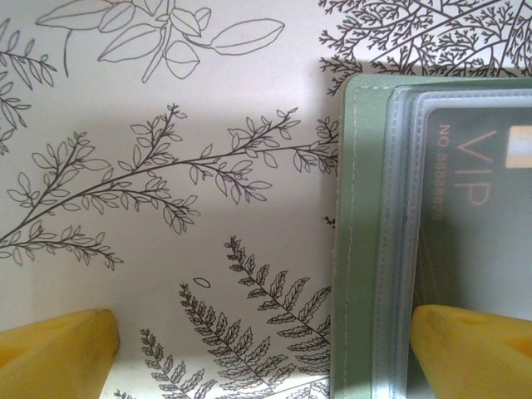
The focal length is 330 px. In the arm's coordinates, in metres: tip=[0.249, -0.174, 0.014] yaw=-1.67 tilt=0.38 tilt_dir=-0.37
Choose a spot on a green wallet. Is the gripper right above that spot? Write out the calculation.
Green wallet: at (436, 149)
Going straight down, the gripper lands at: (273, 313)
Offset right in the image ~ 0.042 m
Offset up in the image ~ 0.047 m
Image right, in the arm's axes = (cos(yaw), sin(yaw)) = (cos(-1.67), sin(-1.67)) = (-0.099, -0.995)
Image up, in the arm's axes = (-sin(yaw), cos(yaw)) = (0.995, -0.099)
Move = offset right * image right + offset up * image up = 0.042 * (-0.099, -0.995) + 0.047 * (0.995, -0.099) = (0.043, -0.046) m
Goal = tip + move = (0.249, -0.174) + (0.043, -0.046) = (0.292, -0.220) m
Distance to move = sqrt(0.043**2 + (-0.046)**2) = 0.063 m
Lined up (within 0.02 m)? 0.063 >= 0.02, so no
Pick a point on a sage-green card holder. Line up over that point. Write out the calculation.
Sage-green card holder: at (381, 189)
Going straight down, the gripper lands at: (273, 313)
Offset right in the image ~ 0.028 m
Offset up in the image ~ 0.037 m
Image right, in the arm's axes = (cos(yaw), sin(yaw)) = (cos(-1.67), sin(-1.67)) = (-0.099, -0.995)
Image up, in the arm's axes = (-sin(yaw), cos(yaw)) = (0.995, -0.099)
Move = offset right * image right + offset up * image up = 0.028 * (-0.099, -0.995) + 0.037 * (0.995, -0.099) = (0.034, -0.032) m
Goal = tip + move = (0.249, -0.174) + (0.034, -0.032) = (0.283, -0.206) m
Distance to move = sqrt(0.034**2 + (-0.032)**2) = 0.047 m
Lined up before moving (within 0.02 m)? 0.047 >= 0.02, so no
